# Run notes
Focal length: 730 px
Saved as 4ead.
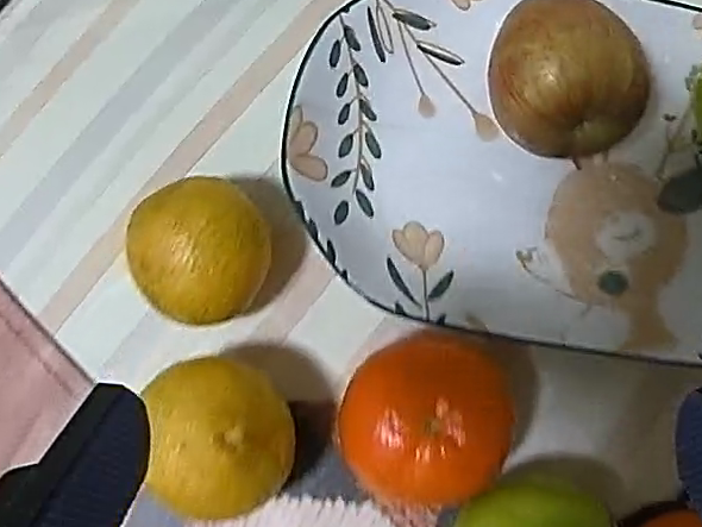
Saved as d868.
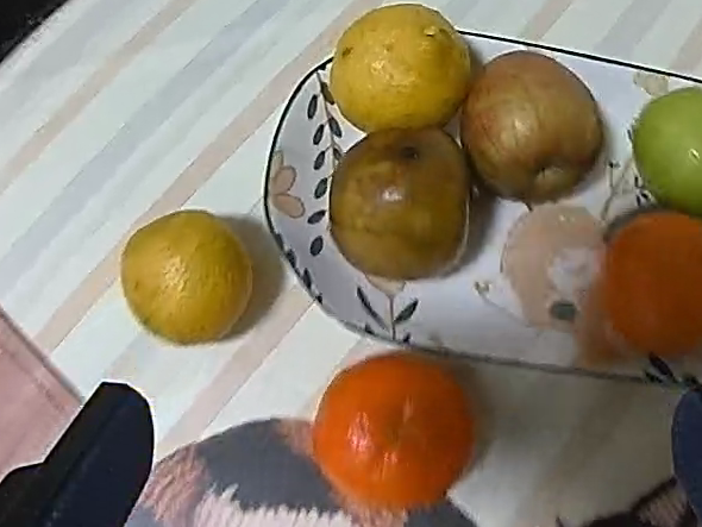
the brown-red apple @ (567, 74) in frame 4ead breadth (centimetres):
6.4
